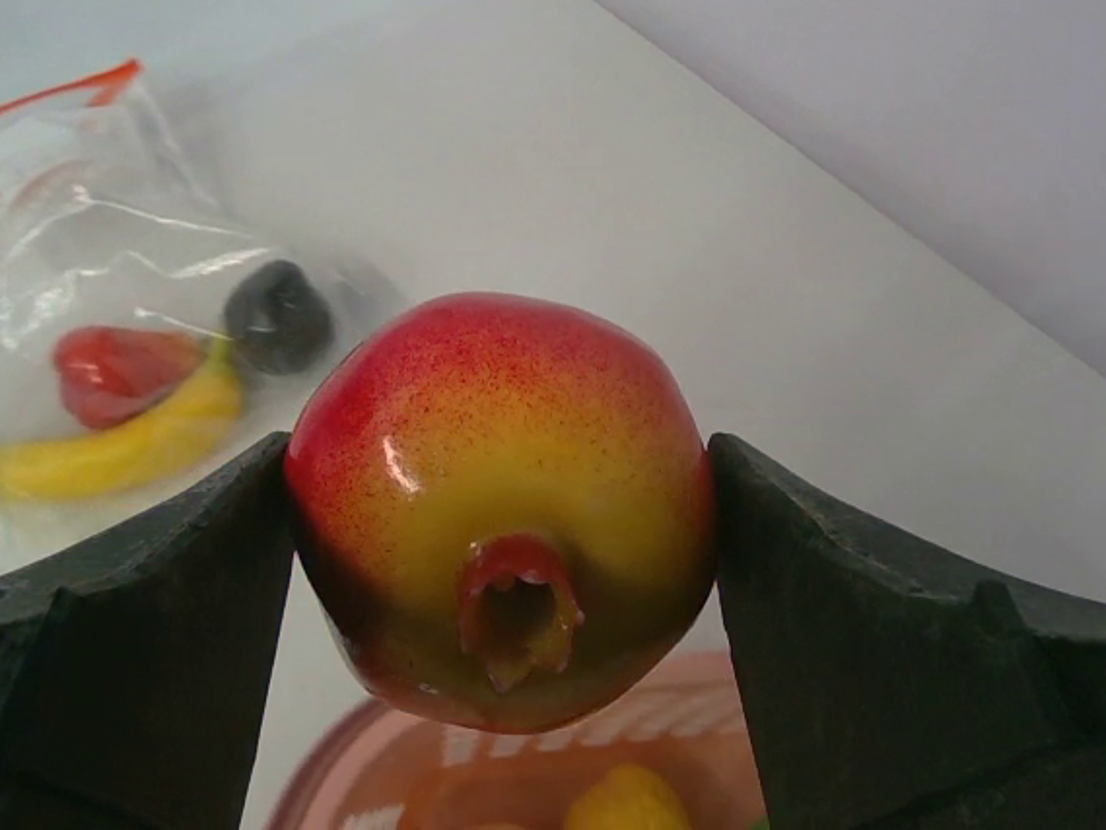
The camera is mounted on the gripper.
Where would you grab the yellow banana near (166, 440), its right or left side, to pull it out toward the nearest side edge of the image? left
After rotating the image a quarter turn to the right, would the yellow banana sit above or below the red fruit near (498, 469)? above
In a camera frame with z pointing forward, is the z-offset from the yellow banana to the red fruit near (498, 469) positive or negative? negative
Would an on-camera flash light the yellow banana less strongly than the red fruit near (498, 469)? yes
